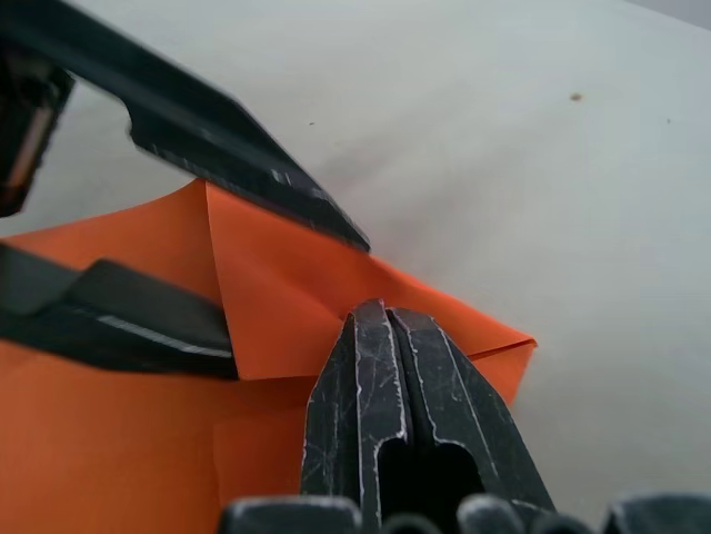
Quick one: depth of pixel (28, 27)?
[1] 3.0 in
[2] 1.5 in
[1]
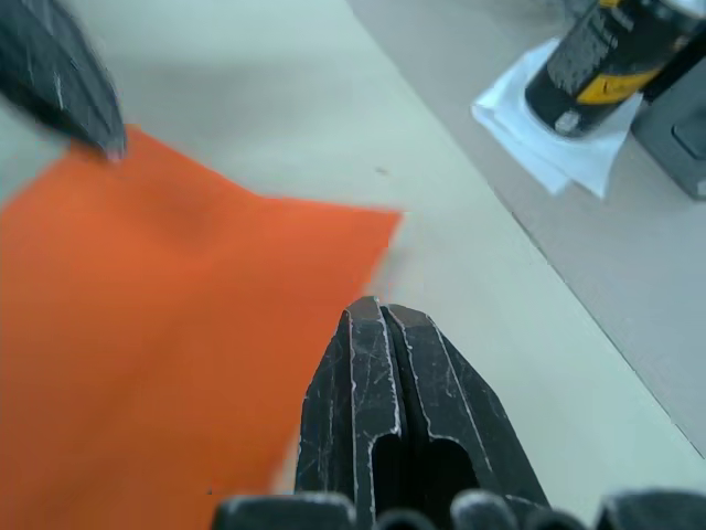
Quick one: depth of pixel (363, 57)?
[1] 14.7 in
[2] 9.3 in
[2]
